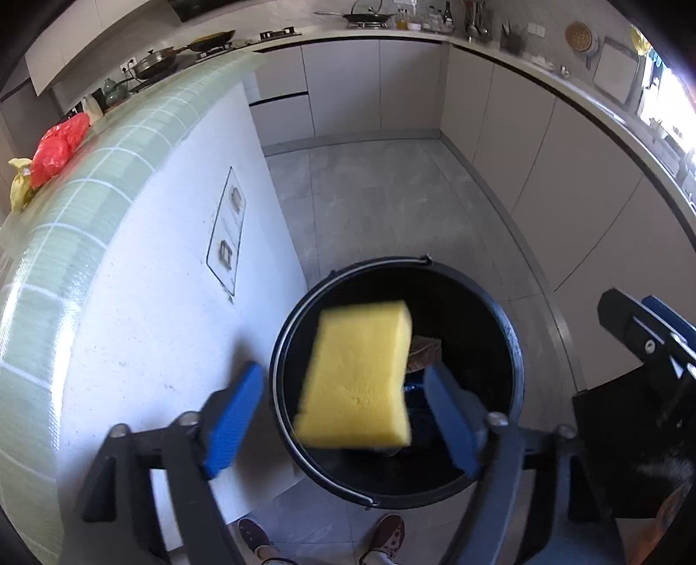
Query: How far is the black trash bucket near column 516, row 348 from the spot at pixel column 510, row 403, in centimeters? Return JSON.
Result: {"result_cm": 5.7}
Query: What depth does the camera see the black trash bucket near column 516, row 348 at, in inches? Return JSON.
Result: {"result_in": 8.8}
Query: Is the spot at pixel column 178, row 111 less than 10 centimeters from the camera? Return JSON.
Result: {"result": false}
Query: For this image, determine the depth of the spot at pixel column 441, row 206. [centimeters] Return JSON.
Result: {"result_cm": 122.9}
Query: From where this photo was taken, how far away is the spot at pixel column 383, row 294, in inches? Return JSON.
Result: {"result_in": 11.9}
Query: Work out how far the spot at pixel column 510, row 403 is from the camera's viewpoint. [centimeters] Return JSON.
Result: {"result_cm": 20.0}
